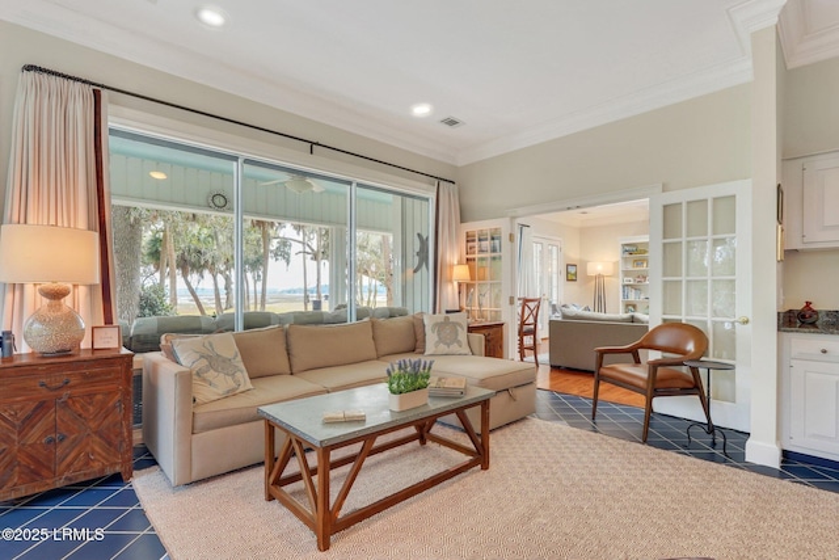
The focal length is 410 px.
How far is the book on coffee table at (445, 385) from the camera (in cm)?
243.2
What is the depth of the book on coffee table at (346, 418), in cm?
196.4
